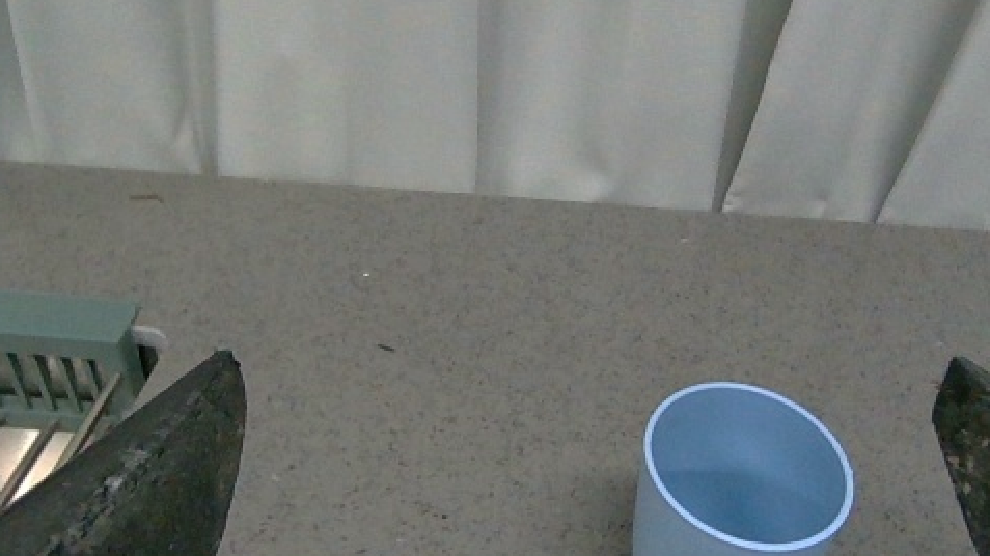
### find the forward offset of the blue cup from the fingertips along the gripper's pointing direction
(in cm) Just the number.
18.0

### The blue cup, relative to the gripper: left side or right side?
right

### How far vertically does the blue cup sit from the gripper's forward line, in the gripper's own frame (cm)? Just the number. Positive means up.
-21.1

